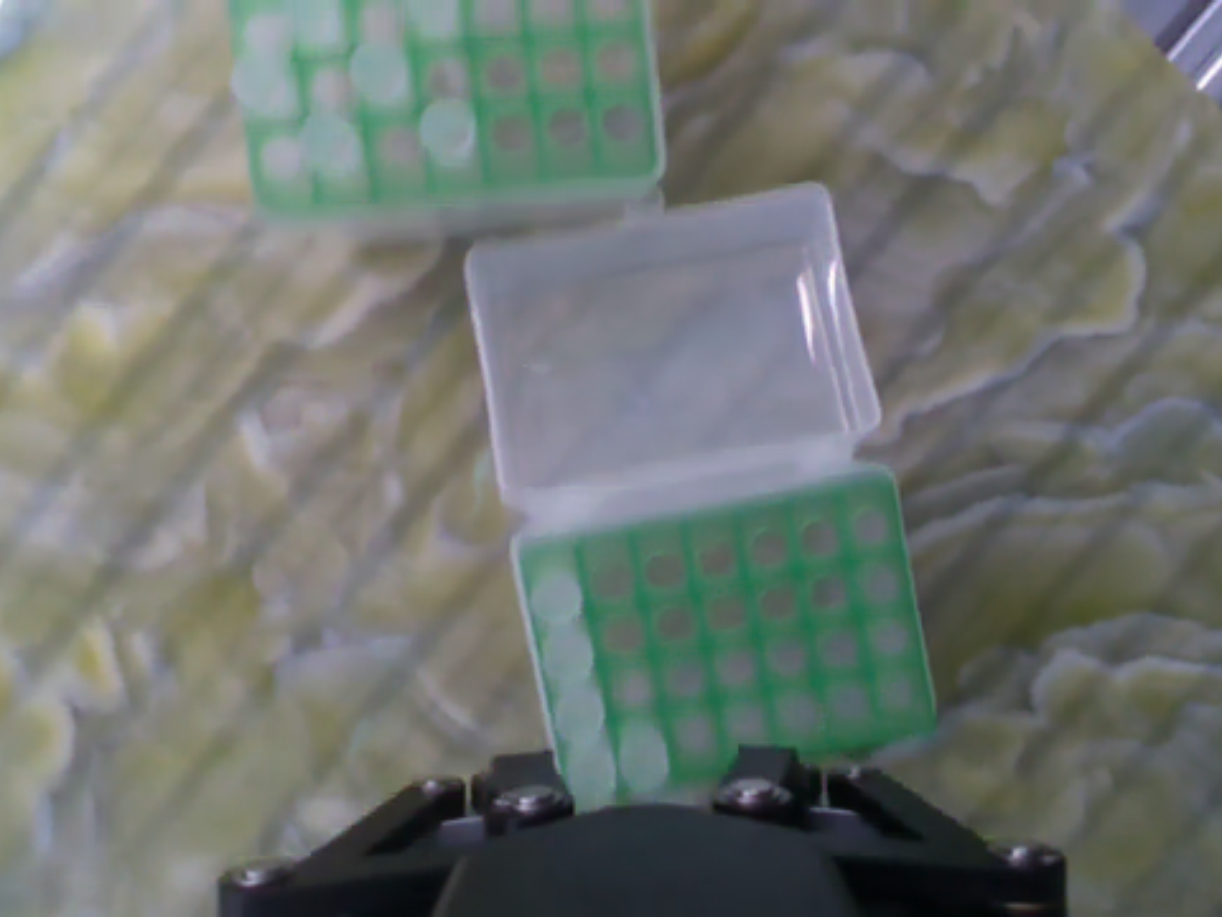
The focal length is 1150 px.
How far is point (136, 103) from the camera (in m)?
0.463
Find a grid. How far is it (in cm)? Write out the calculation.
Location: (726, 627)
Edges: (542, 674), (914, 601)
Apparent span = sqrt((914 - 542)^2 + (674 - 601)^2) = 379 px
Actual span ≈ 12.0 cm
Distance = focal length * actual span / apparent span = 1150 * 12.0 / 379 = 36.4 cm
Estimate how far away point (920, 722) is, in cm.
36.8
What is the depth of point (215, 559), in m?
0.484
